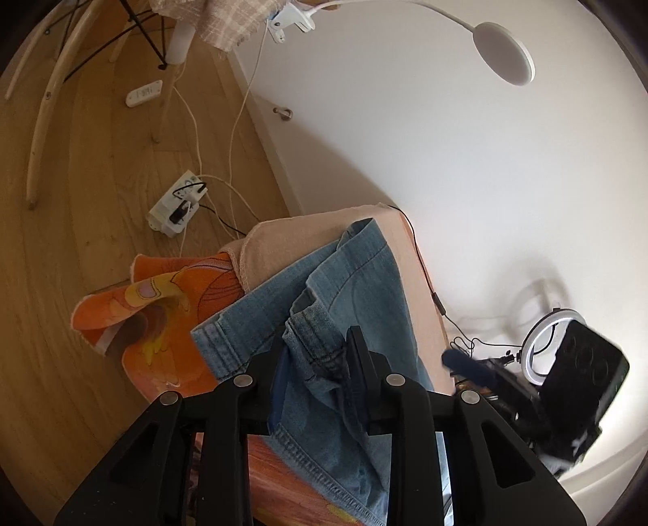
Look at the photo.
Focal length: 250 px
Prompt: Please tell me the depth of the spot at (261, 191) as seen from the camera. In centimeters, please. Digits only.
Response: 75

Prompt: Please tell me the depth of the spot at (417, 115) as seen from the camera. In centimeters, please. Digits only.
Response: 57

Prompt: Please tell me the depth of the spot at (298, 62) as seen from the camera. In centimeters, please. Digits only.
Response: 67

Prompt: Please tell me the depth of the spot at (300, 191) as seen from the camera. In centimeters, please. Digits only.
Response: 81

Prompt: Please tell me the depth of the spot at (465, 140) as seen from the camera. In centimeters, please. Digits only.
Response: 53

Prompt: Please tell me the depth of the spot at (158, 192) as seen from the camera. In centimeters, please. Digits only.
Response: 45

